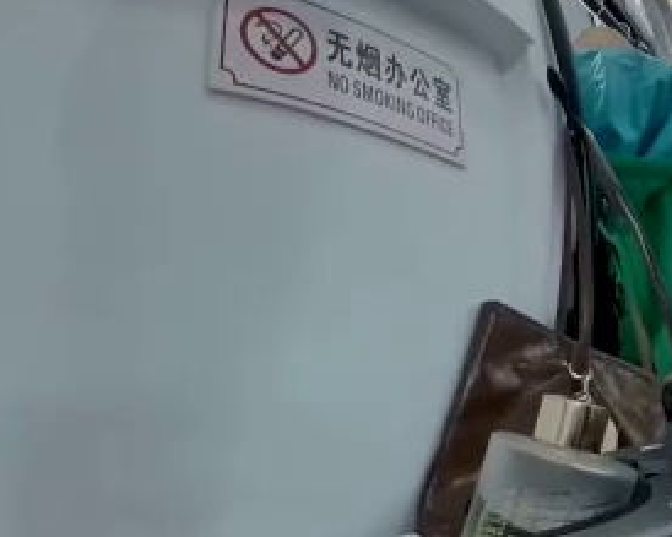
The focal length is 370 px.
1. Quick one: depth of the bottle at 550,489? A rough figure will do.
0.12 m
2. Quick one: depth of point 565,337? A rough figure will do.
0.35 m
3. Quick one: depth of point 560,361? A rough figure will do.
0.33 m
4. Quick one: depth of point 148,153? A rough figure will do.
0.22 m
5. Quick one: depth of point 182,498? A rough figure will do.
0.20 m
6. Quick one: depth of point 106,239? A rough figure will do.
0.20 m
